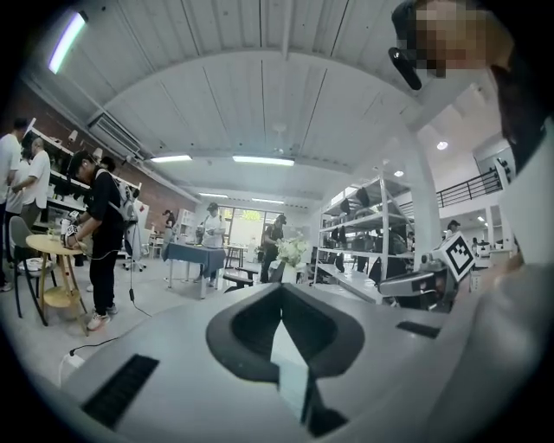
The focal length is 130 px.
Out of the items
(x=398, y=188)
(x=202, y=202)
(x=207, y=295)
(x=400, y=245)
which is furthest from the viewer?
(x=202, y=202)

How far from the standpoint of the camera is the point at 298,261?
2.061 ft

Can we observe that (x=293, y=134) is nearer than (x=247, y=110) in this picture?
No

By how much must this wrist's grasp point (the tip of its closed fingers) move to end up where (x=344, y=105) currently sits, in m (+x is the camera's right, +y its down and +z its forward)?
(0.872, -1.634, 1.238)

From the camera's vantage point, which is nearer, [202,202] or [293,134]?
[293,134]

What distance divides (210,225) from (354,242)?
102.41 inches

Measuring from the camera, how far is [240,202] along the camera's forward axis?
487.3 cm

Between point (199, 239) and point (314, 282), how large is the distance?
107.02 inches

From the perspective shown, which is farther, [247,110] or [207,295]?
[207,295]

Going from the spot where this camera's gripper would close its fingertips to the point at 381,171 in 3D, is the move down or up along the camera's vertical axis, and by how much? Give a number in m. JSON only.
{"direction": "up", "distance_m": 0.599}

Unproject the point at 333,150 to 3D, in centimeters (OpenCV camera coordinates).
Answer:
(106.0, -139.8, 230.4)

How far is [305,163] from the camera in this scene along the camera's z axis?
265.2 centimetres

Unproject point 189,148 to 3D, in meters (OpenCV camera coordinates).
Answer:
(-2.127, -1.696, 2.477)

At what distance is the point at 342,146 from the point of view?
215.8 cm

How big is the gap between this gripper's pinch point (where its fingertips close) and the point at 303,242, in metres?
0.526

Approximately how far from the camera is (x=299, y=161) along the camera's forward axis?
8.708ft

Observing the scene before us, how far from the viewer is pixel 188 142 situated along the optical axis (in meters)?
2.272

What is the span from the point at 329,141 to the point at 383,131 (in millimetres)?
949

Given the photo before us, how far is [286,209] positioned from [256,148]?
2.971m

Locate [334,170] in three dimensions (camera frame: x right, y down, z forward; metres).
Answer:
(1.205, -1.122, 2.673)

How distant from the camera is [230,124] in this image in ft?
6.176

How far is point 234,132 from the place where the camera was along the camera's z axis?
6.860 ft

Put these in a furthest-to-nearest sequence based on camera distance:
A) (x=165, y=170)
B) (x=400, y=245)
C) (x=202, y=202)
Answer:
(x=202, y=202) → (x=165, y=170) → (x=400, y=245)

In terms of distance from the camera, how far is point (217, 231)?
7.780 feet

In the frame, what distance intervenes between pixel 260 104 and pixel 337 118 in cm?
115.4

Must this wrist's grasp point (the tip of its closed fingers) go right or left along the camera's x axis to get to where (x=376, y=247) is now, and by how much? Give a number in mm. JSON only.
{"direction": "right", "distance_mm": 1158}

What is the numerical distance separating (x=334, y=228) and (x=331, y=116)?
1.828m
